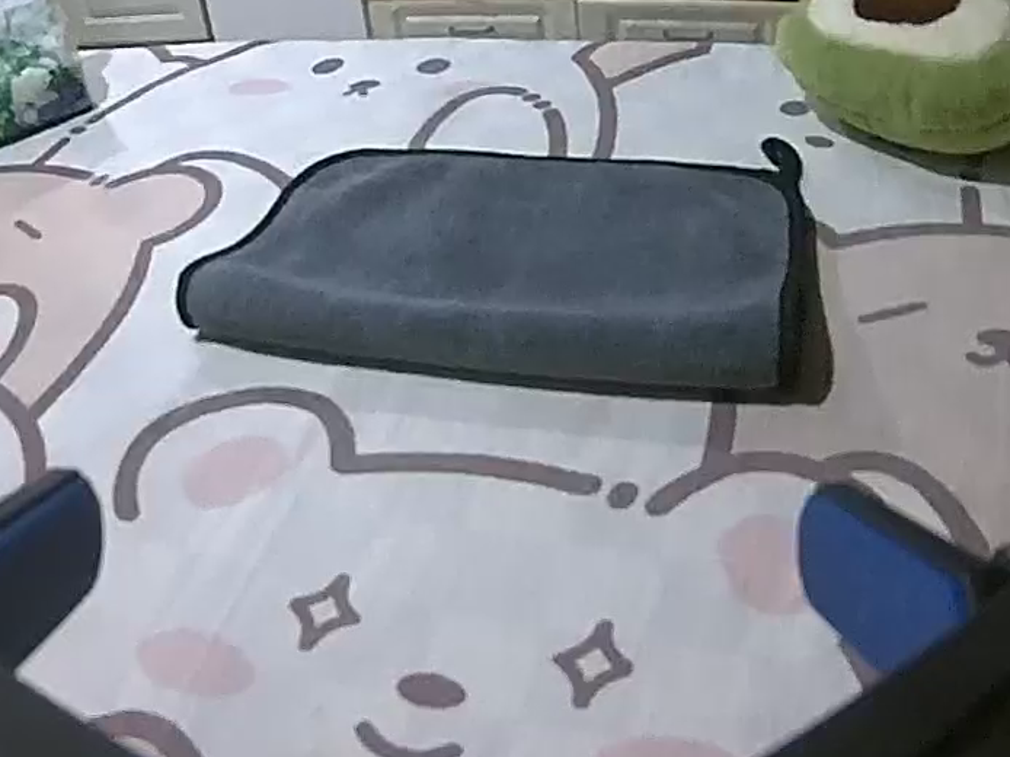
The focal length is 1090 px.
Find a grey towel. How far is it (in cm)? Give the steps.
Position in the image: (530, 270)
Endpoints: (180, 282), (807, 269)
Apparent span = √((807 − 180)² + (282 − 269)²) = 627 px
Physical span ≈ 30.6 cm
Depth = focal length × physical span / apparent span = 1090 × 30.6 / 627 = 53.2 cm
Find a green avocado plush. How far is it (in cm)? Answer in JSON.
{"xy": [943, 53], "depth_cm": 53.8}
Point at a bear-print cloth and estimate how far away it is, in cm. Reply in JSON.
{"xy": [352, 572], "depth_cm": 40.2}
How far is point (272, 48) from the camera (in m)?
0.854
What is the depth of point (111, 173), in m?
0.714
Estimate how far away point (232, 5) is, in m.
2.602
